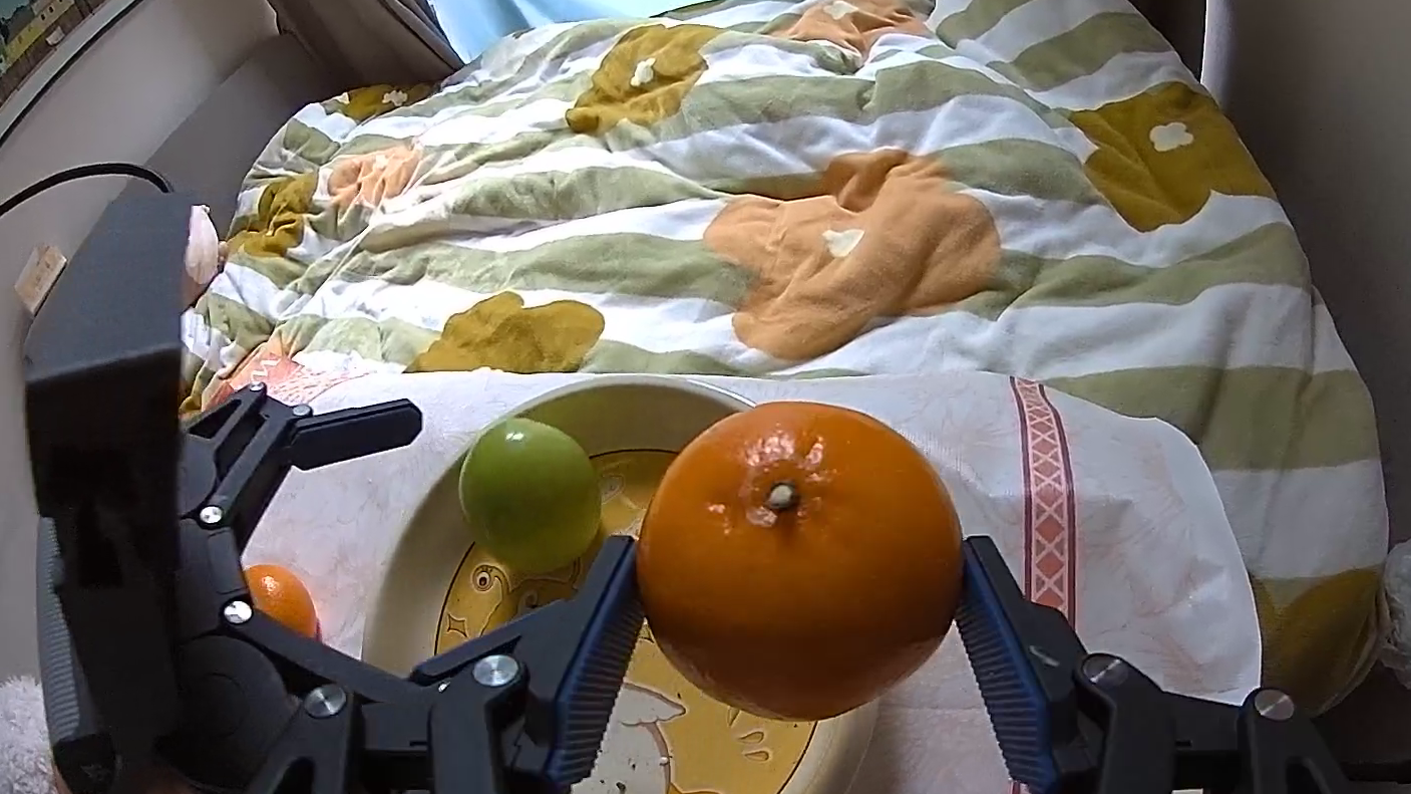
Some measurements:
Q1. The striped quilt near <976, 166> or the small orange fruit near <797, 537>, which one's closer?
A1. The small orange fruit is nearer.

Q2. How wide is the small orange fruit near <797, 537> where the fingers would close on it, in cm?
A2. Somewhere near 5.5cm.

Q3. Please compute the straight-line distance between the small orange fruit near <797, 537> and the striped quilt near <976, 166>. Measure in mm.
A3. Around 527mm, point to point.

